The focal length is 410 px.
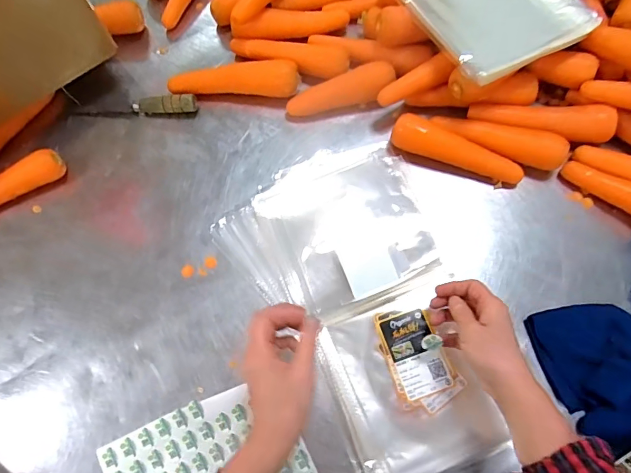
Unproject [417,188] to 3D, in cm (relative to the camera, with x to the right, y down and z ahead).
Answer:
(14.1, -6.6, 56.7)

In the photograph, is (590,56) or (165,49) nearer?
(590,56)

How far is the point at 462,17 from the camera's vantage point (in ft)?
1.97

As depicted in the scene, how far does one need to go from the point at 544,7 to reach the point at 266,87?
1.340ft

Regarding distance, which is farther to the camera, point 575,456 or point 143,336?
point 143,336

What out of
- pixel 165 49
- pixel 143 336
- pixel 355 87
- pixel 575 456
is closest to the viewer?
pixel 575 456

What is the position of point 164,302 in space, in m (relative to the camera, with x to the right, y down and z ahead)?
(-0.204, 0.089, 0.557)

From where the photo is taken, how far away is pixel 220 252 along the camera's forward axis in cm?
57.5

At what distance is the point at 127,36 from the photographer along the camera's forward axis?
27.30 inches

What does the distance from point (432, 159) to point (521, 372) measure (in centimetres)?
32.6

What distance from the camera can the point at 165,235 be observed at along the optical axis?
1.917 ft

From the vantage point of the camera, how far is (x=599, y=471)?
31.1 centimetres

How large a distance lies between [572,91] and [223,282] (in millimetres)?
571

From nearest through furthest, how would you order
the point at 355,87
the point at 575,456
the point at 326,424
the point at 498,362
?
the point at 575,456, the point at 498,362, the point at 326,424, the point at 355,87

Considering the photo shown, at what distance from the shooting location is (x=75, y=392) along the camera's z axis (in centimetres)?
52.1

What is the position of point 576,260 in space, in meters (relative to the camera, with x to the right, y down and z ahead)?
(0.353, 0.033, 0.558)

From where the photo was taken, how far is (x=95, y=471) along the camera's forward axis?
49.2cm

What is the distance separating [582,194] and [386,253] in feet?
1.00

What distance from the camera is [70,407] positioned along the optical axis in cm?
51.6

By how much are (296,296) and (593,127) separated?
0.46 metres

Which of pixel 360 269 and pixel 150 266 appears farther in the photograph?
pixel 150 266

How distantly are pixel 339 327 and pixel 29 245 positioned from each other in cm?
45.2

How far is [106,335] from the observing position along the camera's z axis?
0.54 meters
